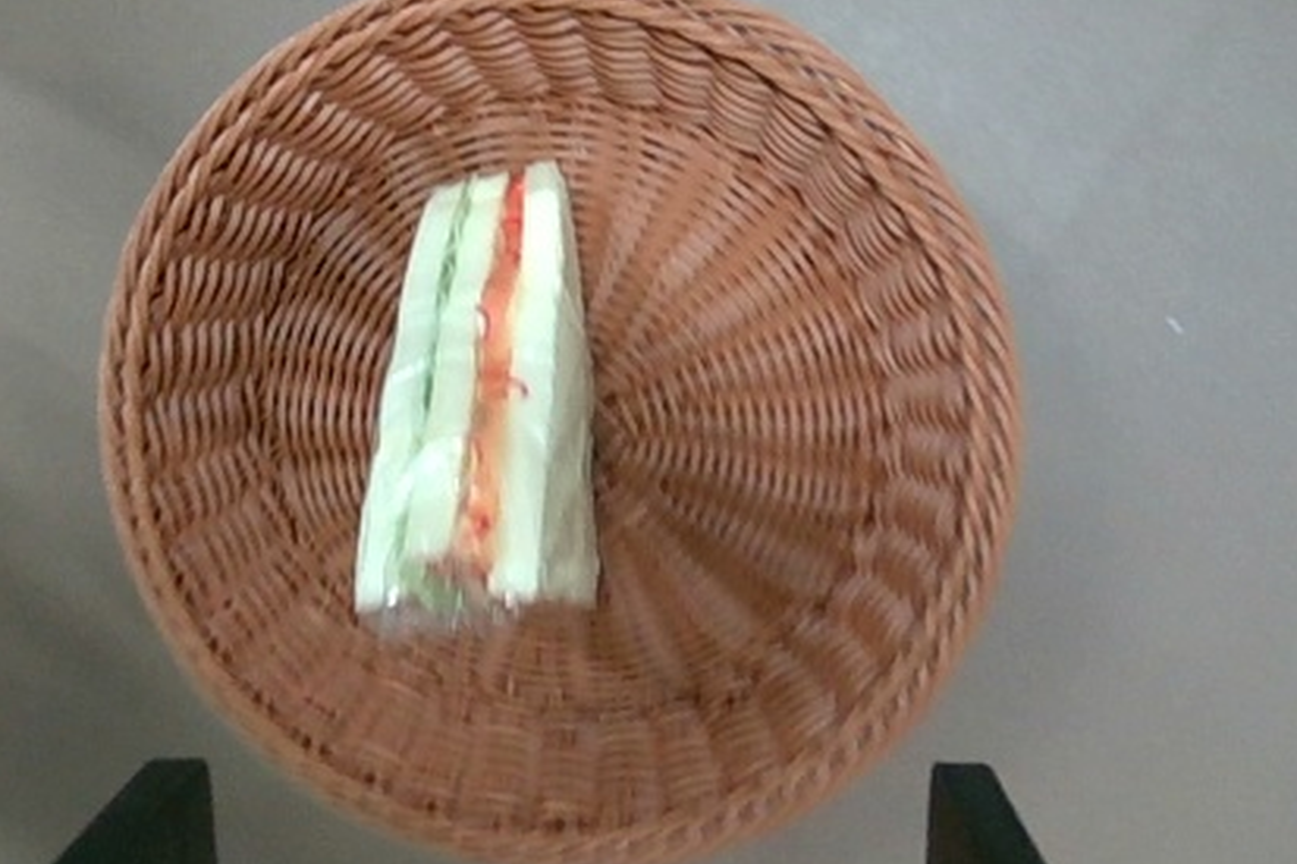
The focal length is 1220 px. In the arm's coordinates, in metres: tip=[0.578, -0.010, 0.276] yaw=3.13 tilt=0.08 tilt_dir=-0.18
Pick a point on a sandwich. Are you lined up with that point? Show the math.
Sandwich: pixel (482, 403)
Where the gripper would land: (690, 430)
Offset right in the picture ≈ -0.053 m
Offset up in the picture ≈ 0.021 m
Picture right, in the arm's axes = (cos(yaw), sin(yaw)) = (cos(3.13), sin(3.13)) = (-1.000, 0.012)
Picture up, in the arm's axes = (-sin(yaw), cos(yaw)) = (-0.012, -1.000)
Move = offset right * picture right + offset up * picture up = -0.053 * (-1.000, 0.012) + 0.021 * (-0.012, -1.000) = (0.053, -0.022) m
Goal = tip + move = (0.578, -0.010) + (0.053, -0.022) = (0.631, -0.032) m
Length of the move = sqrt(0.053^2 + (-0.022)^2) = 0.057 m
Lined up (within 0.02 m)? 0.057 >= 0.02, so no
